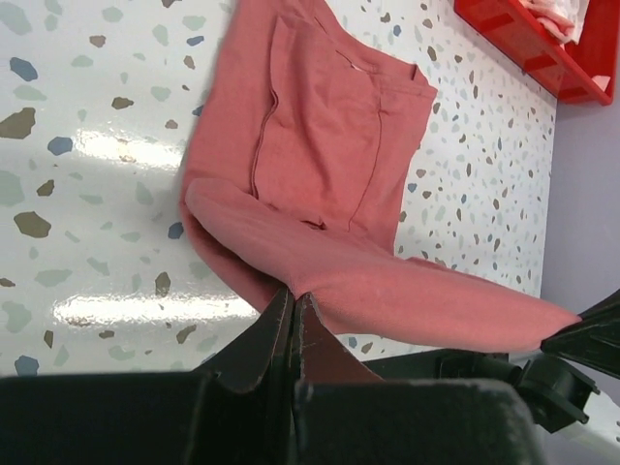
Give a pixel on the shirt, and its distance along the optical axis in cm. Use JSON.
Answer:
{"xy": [329, 165], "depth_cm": 37.9}

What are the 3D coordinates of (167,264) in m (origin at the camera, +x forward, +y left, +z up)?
(0.308, 0.122, -0.024)

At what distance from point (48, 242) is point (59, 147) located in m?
0.066

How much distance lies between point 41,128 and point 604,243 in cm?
86.6

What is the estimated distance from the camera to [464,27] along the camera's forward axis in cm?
54.4

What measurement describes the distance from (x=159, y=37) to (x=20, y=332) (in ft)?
0.785

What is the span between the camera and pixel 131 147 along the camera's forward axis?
0.288 metres

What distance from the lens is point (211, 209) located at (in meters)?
0.247

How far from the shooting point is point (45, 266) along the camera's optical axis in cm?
25.8

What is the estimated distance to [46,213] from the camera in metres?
0.258

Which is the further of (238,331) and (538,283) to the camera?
(538,283)

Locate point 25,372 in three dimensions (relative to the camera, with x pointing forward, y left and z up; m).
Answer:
(0.255, 0.198, -0.093)

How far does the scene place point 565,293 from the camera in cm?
74.4

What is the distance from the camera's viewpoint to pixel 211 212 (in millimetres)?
242

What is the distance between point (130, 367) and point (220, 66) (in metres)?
0.259

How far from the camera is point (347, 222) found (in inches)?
15.90

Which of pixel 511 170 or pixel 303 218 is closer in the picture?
pixel 303 218

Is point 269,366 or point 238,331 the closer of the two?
point 269,366
